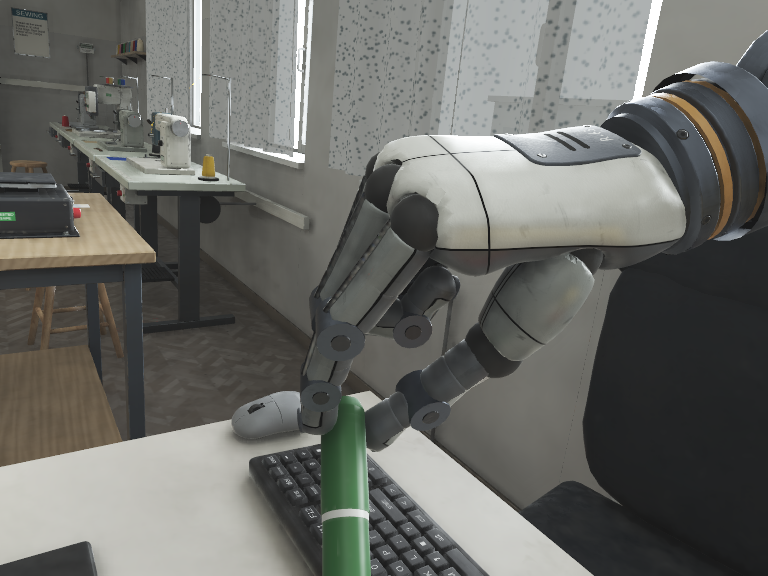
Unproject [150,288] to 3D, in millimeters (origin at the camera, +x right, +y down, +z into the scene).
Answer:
(-1442, 3, 3533)

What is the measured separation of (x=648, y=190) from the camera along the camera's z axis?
0.595 feet

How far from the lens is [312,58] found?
259.4cm

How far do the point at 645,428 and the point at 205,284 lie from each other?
10.526 ft

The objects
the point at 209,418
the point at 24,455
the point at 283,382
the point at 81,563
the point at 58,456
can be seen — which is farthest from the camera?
the point at 283,382

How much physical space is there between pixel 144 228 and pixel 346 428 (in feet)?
12.286

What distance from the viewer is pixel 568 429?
1538mm

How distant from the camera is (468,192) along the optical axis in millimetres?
165

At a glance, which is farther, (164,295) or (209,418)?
(164,295)

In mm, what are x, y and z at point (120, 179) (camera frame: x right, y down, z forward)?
(-1260, -519, 2736)

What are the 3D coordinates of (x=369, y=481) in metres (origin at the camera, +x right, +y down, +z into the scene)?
(-0.016, 0.208, 0.614)

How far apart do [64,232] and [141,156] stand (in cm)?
243.3

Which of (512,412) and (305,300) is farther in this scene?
(305,300)

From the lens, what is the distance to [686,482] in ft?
2.961

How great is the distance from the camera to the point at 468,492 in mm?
646

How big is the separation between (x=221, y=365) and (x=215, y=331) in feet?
1.378

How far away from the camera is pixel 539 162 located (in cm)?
17.9

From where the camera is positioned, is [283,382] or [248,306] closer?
[283,382]

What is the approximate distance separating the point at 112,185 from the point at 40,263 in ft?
6.933

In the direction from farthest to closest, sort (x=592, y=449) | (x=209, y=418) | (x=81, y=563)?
(x=209, y=418), (x=592, y=449), (x=81, y=563)

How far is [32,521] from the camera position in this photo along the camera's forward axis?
53.9 cm

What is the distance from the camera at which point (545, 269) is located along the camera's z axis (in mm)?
184

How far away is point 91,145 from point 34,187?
2.945 m
